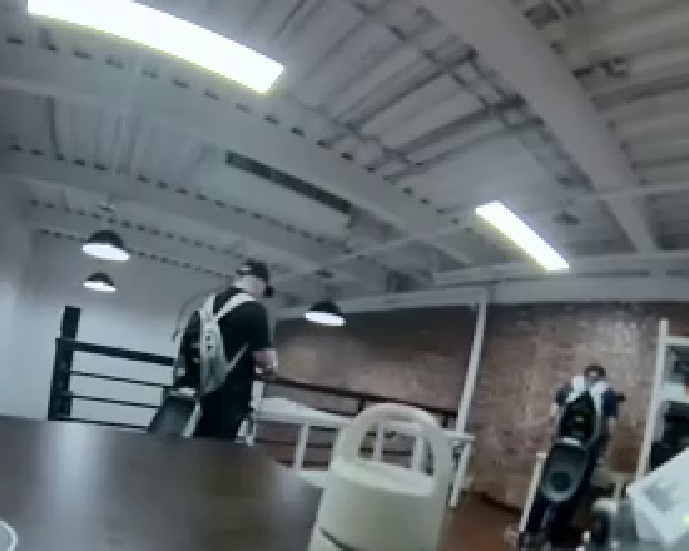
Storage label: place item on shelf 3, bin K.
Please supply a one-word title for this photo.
Workspace
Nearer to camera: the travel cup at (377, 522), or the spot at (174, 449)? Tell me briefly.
The travel cup at (377, 522), by the look of it.
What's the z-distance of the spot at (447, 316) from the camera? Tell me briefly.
I'd estimate 4.88 meters.
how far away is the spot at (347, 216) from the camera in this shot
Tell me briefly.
Maybe 3.83 meters.
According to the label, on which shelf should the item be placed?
Shelf 3
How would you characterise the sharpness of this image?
The image is rather soft and blurry, with little fine detail.
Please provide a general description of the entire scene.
The photo shows an industrial-style room with a white beamed ceiling, hanging lamps and a brick wall. Two people are visible beyond a dark tabletop, one of them wearing a cap and a light-coloured backpack. A pale container lid with a loop handle stands in the foreground.
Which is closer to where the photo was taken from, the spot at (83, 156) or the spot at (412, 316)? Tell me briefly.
The closer one is the spot at (83, 156).
